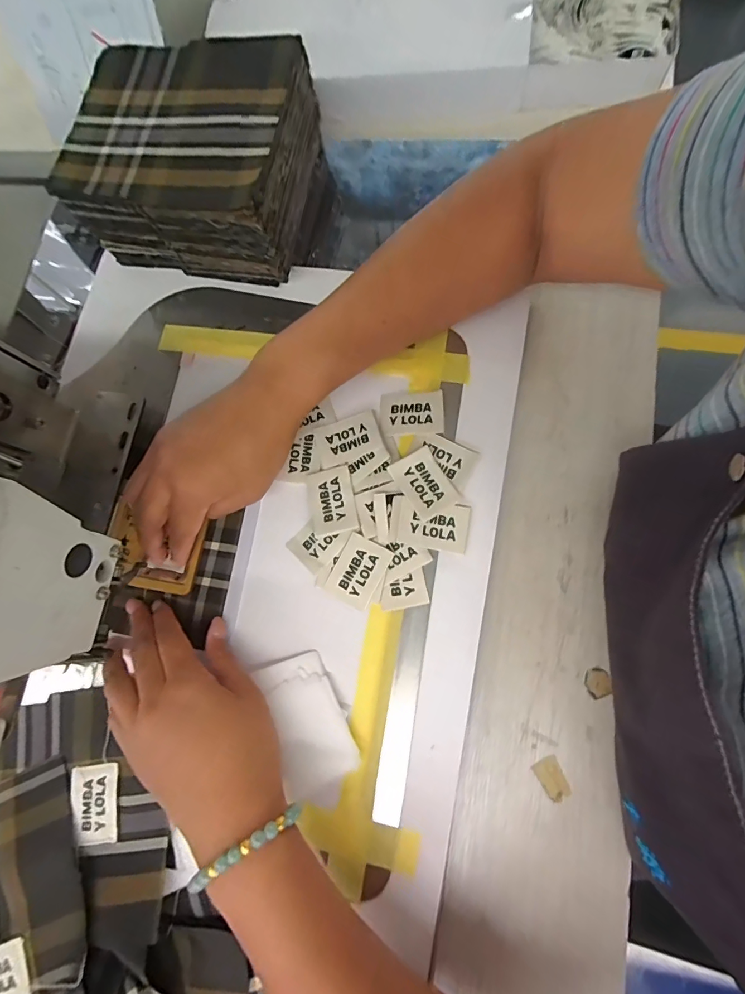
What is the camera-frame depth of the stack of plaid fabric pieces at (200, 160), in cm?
34.9
